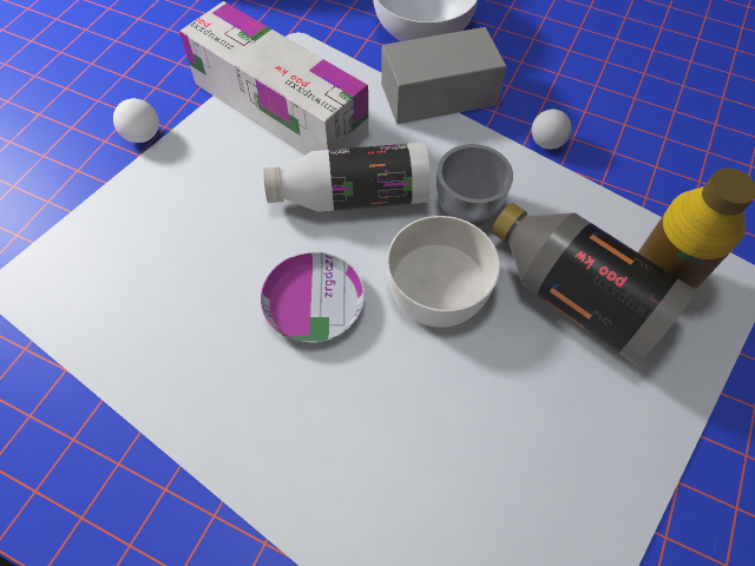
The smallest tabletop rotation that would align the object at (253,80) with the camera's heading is 52°.
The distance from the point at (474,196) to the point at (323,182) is 0.138 m.
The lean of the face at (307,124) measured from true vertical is 0°.
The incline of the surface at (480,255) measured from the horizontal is 80°.
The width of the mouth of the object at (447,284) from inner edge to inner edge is 0.085 m.
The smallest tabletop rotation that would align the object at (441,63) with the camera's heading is 74°.
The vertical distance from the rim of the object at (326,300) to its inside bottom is 0.010 m.
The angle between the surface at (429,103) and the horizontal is 90°.
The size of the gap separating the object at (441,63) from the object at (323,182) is 0.058 m.
